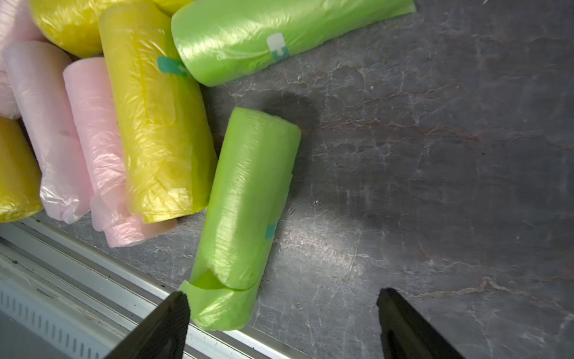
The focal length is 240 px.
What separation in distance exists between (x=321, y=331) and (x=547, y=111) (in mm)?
205

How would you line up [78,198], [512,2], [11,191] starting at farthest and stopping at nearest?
[11,191], [78,198], [512,2]

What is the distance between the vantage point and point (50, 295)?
0.262 meters

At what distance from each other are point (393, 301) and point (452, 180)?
0.108 metres

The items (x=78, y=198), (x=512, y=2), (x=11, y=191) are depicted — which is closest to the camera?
(x=512, y=2)

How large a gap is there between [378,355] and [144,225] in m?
0.200

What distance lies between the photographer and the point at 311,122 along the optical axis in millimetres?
177

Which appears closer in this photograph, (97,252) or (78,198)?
(78,198)

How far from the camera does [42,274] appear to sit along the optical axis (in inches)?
10.46

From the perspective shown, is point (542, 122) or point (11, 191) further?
point (11, 191)

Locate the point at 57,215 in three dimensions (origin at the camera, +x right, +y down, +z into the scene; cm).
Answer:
(-18.6, 2.7, 18.5)

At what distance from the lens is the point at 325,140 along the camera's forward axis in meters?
0.176

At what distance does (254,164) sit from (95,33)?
161 millimetres

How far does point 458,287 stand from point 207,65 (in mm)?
220

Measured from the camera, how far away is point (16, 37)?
0.193 m

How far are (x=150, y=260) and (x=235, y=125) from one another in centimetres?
16.5

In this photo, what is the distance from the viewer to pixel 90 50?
192 millimetres

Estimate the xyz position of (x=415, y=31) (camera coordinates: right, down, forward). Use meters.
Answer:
(0.084, -0.091, 0.155)

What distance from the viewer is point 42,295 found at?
0.869 feet

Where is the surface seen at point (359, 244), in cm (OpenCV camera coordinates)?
(5.4, 4.5, 17.8)

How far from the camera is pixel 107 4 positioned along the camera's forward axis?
0.155 meters

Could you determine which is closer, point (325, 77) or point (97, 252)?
point (325, 77)

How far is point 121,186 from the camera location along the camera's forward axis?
6.67 inches
